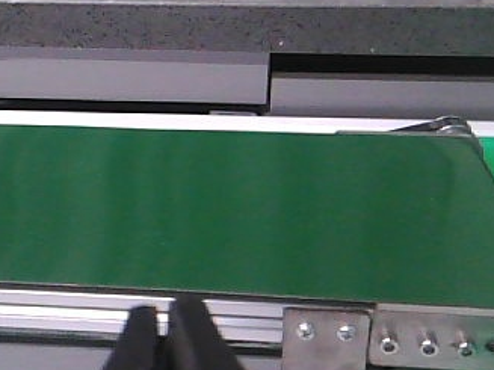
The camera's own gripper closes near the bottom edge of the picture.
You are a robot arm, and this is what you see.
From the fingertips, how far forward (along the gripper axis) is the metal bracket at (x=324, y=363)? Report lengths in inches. 5.7
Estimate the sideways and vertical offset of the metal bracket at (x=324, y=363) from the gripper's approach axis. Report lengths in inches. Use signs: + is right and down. (2.4, 4.2)
